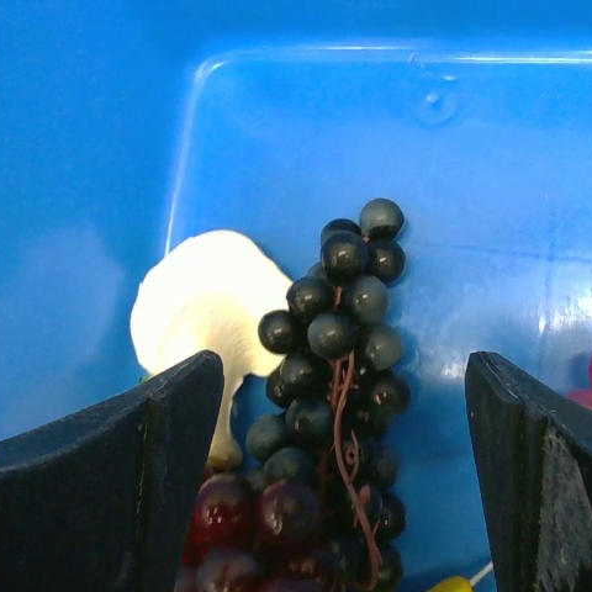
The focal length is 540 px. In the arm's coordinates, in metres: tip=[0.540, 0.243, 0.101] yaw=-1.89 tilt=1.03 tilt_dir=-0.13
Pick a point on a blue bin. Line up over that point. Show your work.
Blue bin: at (78, 132)
Going straight down, the gripper lands at: (385, 363)
Offset right in the image ≈ -0.115 m
Offset up in the image ≈ 0.089 m
Image right, in the arm's axes = (cos(yaw), sin(yaw)) = (cos(-1.89), sin(-1.89)) = (-0.314, -0.949)
Image up, in the arm's axes = (-sin(yaw), cos(yaw)) = (0.949, -0.314)
Move = offset right × image right + offset up × image up = -0.115 × (-0.314, -0.949) + 0.089 × (0.949, -0.314) = (0.121, 0.081) m
New position = tip + move = (0.540, 0.243) + (0.121, 0.081) = (0.661, 0.324) m
Length of the move = √(0.121² + 0.081²) = 0.146 m
Lined up before moving (within 0.02 m)? 0.146 ≥ 0.02, so no
